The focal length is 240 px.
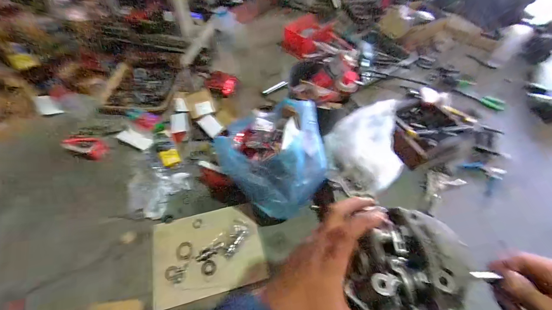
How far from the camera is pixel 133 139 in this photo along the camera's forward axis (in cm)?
88.4

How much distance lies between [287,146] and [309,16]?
3.501 ft

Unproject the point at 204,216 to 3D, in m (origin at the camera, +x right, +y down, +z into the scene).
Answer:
(-0.218, 0.188, 0.746)

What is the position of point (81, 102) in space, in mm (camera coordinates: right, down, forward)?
(-803, -215, 1008)

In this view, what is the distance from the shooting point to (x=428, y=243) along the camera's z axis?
0.252 meters

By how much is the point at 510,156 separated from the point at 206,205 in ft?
5.336

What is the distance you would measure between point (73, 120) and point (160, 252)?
28.15 inches

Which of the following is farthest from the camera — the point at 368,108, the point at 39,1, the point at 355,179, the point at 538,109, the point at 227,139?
the point at 538,109

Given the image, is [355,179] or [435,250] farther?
[355,179]

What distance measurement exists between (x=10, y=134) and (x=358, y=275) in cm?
126.8

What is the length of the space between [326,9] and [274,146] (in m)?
1.229

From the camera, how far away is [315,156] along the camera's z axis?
64.3 centimetres

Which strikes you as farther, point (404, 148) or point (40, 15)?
point (40, 15)

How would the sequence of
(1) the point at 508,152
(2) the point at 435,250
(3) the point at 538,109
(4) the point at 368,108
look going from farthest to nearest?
(1) the point at 508,152, (3) the point at 538,109, (4) the point at 368,108, (2) the point at 435,250

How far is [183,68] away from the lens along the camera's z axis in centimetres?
97.8

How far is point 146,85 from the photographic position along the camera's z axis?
1.043 m

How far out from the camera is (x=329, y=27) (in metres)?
1.253

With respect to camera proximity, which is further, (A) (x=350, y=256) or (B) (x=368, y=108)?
(B) (x=368, y=108)

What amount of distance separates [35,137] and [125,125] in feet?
1.145

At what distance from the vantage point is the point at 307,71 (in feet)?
2.669

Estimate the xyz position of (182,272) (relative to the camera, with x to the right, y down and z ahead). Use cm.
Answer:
(-25.5, 31.9, 66.5)

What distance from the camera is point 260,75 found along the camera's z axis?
50.72 inches

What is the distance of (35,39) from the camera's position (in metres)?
0.964
